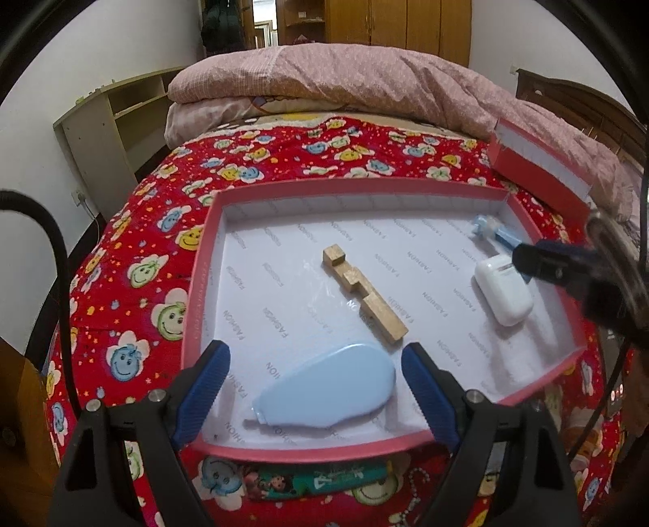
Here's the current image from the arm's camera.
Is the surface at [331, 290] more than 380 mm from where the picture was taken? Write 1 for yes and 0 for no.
0
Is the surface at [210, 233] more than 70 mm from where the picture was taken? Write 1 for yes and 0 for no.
1
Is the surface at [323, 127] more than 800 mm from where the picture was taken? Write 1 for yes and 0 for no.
0
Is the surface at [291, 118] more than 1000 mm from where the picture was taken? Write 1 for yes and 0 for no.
0
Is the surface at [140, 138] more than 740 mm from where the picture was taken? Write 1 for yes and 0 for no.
1
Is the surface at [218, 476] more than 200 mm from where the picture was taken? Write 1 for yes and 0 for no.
0
